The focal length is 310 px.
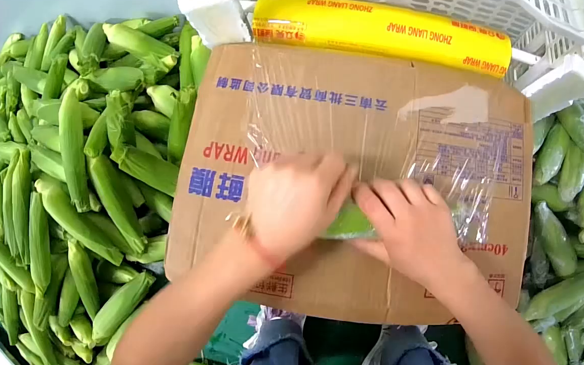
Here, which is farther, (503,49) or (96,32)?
(96,32)

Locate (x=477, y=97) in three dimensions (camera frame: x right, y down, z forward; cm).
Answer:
(25.7, -11.9, 37.1)

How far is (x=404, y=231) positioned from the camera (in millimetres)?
294

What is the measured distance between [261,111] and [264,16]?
0.17 m

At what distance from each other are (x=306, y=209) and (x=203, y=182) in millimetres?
177

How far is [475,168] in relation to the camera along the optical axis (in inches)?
14.20

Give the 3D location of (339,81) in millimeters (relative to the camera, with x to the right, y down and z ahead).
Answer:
(61, -135, 401)

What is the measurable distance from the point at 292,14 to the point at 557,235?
2.065 ft

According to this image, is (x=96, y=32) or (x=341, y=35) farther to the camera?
(x=96, y=32)

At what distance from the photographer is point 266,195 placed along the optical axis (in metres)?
0.28

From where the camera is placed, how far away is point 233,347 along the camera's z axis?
2.038ft

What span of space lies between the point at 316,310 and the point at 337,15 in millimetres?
412

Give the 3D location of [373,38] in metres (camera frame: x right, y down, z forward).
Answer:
(0.116, -0.214, 0.417)

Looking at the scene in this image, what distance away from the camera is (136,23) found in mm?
676

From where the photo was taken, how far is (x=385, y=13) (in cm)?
40.4

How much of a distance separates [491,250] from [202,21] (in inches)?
19.16

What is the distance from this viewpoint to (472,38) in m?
0.38

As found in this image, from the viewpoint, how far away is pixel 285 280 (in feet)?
1.18

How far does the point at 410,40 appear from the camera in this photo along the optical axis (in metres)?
0.40

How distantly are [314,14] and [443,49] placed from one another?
205 millimetres
